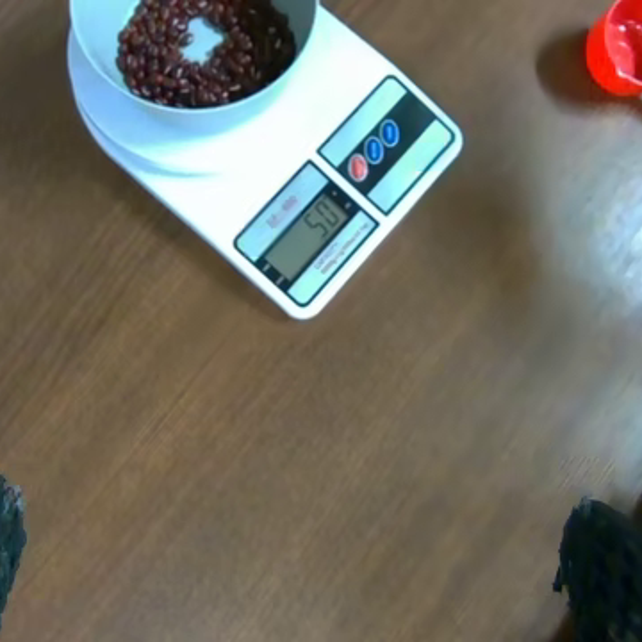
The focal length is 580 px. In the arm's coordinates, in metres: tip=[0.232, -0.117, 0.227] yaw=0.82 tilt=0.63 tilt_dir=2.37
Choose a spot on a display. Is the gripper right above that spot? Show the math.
Display: pixel (320, 223)
Where the gripper would land: (293, 453)
Gap right in the picture: about 0.014 m
Gap up in the picture: about 0.130 m
Picture right, in the arm's axes = (cos(yaw), sin(yaw)) = (cos(0.82), sin(0.82)) = (0.682, 0.731)
Picture up, in the arm's axes = (-sin(yaw), cos(yaw)) = (-0.731, 0.682)
Move = gap right * picture right + gap up * picture up = 0.014 * (0.682, 0.731) + 0.130 * (-0.731, 0.682) = (-0.085, 0.099) m
Goal = tip + move = (0.232, -0.117) + (-0.085, 0.099) = (0.147, -0.018) m
Length of the move = sqrt((-0.085)^2 + 0.099^2) = 0.130 m
Lined up (within 0.02 m)? 0.130 >= 0.02, so no
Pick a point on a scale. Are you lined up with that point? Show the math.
Scale: pixel (295, 186)
Where the gripper would land: (293, 453)
Gap right in the picture: about -0.001 m
Gap up in the picture: about 0.151 m
Picture right, in the arm's axes = (cos(yaw), sin(yaw)) = (cos(0.82), sin(0.82)) = (0.682, 0.731)
Picture up, in the arm's axes = (-sin(yaw), cos(yaw)) = (-0.731, 0.682)
Move = gap right * picture right + gap up * picture up = -0.001 * (0.682, 0.731) + 0.151 * (-0.731, 0.682) = (-0.111, 0.102) m
Goal = tip + move = (0.232, -0.117) + (-0.111, 0.102) = (0.121, -0.015) m
Length of the move = sqrt((-0.111)^2 + 0.102^2) = 0.151 m
Lined up (within 0.02 m)? 0.151 >= 0.02, so no
